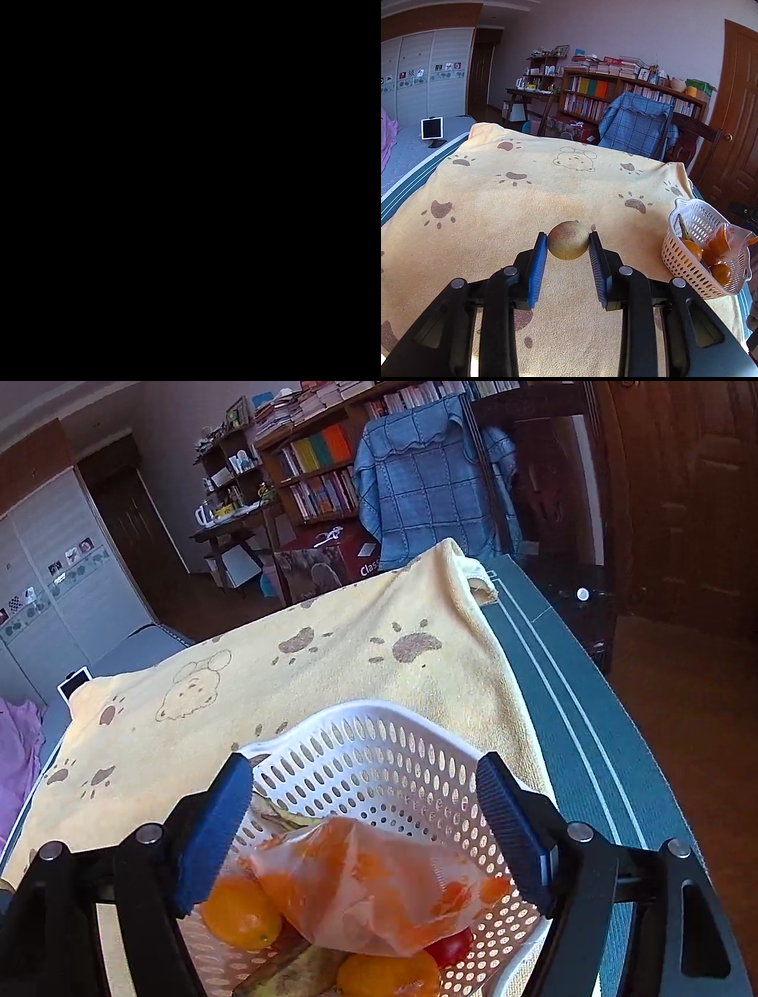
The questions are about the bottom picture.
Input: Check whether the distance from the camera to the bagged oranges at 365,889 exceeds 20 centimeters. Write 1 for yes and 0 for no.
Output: 0
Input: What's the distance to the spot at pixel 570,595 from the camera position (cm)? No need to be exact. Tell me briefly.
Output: The spot at pixel 570,595 sits about 85 centimeters away.
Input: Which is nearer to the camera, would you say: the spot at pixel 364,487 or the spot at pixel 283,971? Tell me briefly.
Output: the spot at pixel 283,971
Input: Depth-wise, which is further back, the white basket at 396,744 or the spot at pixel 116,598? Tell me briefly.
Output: The spot at pixel 116,598.
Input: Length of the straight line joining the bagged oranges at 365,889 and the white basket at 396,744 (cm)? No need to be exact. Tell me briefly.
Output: Roughly 10 centimeters in a straight line.
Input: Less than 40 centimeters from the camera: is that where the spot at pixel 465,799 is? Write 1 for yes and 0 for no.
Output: 1
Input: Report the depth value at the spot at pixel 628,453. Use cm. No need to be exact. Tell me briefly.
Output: 86 centimeters.
